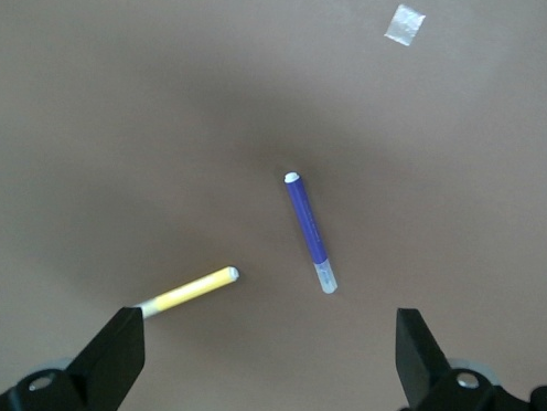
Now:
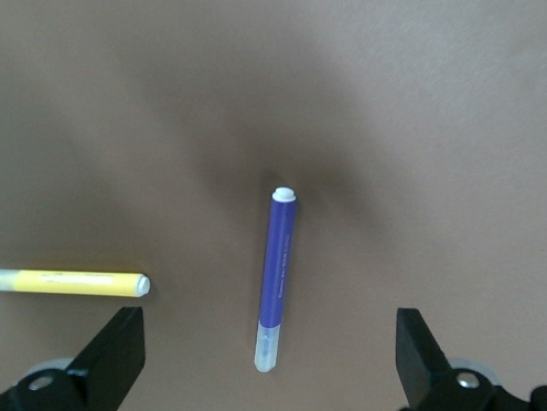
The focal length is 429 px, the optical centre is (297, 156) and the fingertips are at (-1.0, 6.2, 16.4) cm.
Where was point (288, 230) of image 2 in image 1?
[303, 198]
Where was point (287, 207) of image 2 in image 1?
[296, 184]
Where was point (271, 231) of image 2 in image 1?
[294, 202]
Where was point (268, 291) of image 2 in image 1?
[309, 240]
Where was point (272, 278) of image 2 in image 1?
[308, 231]
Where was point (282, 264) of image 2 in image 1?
[310, 220]
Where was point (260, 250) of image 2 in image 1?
[294, 218]
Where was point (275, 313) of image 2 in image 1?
[320, 252]
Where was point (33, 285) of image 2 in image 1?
[168, 302]
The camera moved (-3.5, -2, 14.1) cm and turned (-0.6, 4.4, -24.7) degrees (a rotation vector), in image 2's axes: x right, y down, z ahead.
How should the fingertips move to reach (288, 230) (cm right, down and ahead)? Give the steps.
Match in image 1: (303, 198)
Lens distortion: small
Corrected for the turn = (303, 198) rotated by (0.6, -4.4, 24.7) degrees = (254, 185)
Parallax in y = 185 - 230 = -45 px
Pixels from centre = 185 - 156 = 29 px
Depth = (focal length × move down - pixels from centre × move ahead) / parallax = (429 × (-2) - 29 × 14.1) / (-45) = (-858 - 408.9) / (-45) = -1266.9 / (-45) = 28.2 cm
Right of the camera = (x - centre x) × depth / focal length = (288 - 297) × 28.2 / 429 = -0.6 cm
Down from the camera = (y - centre y) × depth / focal length = (230 - 156) × 28.2 / 429 = 4.9 cm
Offset = (right, down, depth) - fingertips = (-0.6, 4.9, 28.2) - (-1.0, 6.2, 16.4) = (0.4, -1.3, 11.8) cm
If I closed now, would that point be between the fingertips? no
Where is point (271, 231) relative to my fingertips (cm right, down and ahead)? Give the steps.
Match in image 1: (294, 202)
Lens distortion: small
Corrected for the turn = (294, 202) rotated by (0.6, -4.4, 24.7) degrees = (244, 185)
Parallax in y = 185 - 231 = -46 px
Pixels from centre = 185 - 156 = 29 px
Depth = (focal length × move down - pixels from centre × move ahead) / parallax = (429 × (-2) - 29 × 14.1) / (-46) = (-858 - 408.9) / (-46) = -1266.9 / (-46) = 27.5 cm
Right of the camera = (x - centre x) × depth / focal length = (271 - 297) × 27.5 / 429 = -1.7 cm
Down from the camera = (y - centre y) × depth / focal length = (231 - 156) × 27.5 / 429 = 4.8 cm
Offset = (right, down, depth) - fingertips = (-1.7, 4.8, 27.5) - (-1.0, 6.2, 16.4) = (-0.7, -1.4, 11.1) cm
If I closed now, would that point be between the fingertips? no
